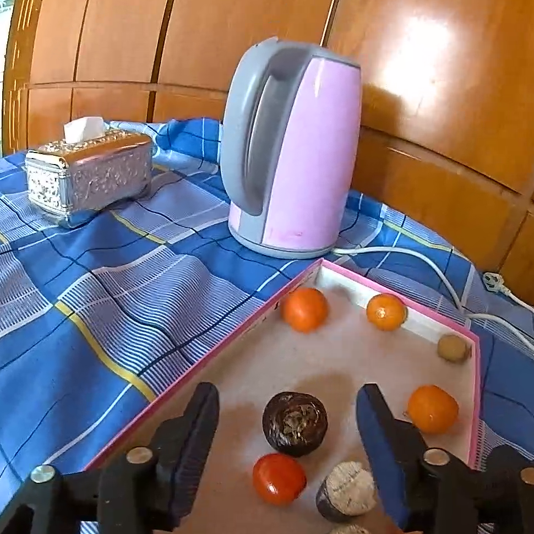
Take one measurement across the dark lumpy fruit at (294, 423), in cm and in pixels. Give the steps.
Physical span ≈ 4.0 cm
Edges: (262, 413), (325, 433)
Span in pixels = √((325 − 262)² + (433 − 413)²) = 66 px
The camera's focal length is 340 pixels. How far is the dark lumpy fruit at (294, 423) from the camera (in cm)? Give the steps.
Distance = focal length × physical span / span in pixels = 340 × 4.0 / 66 = 20.6 cm
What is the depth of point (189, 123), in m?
0.608
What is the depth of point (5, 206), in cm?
38.3
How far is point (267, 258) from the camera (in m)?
0.393
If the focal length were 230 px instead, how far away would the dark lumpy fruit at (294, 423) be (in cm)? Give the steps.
Distance = focal length × physical span / span in pixels = 230 × 4.0 / 66 = 13.9 cm
